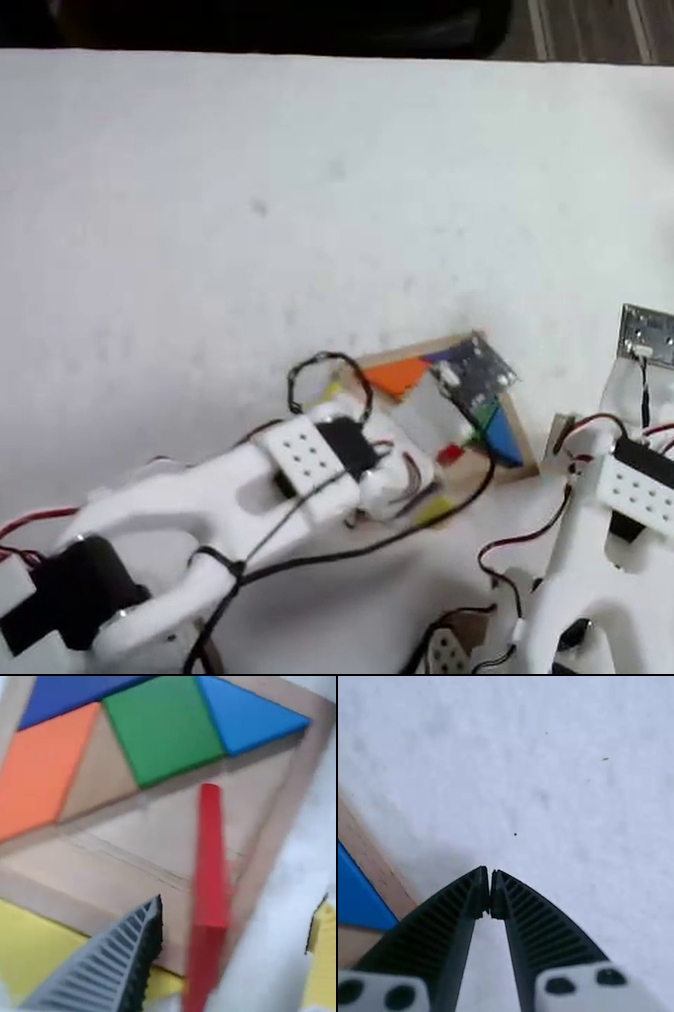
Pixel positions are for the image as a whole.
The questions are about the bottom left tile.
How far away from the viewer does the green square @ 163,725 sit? 13cm
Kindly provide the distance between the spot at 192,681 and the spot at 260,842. 7cm
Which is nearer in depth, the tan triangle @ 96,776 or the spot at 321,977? The spot at 321,977
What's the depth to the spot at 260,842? 14cm
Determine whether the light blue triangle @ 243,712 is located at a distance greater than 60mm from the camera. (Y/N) Y
